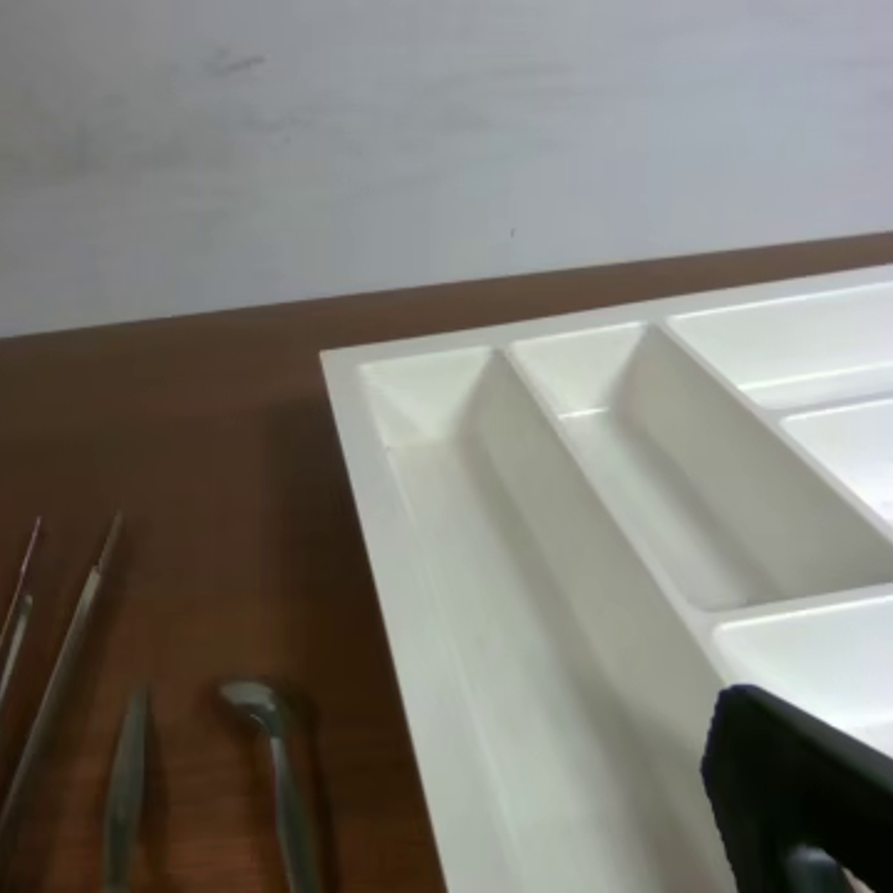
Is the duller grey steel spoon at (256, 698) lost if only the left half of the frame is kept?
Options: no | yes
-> no
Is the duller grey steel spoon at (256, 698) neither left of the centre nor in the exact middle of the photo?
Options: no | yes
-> no
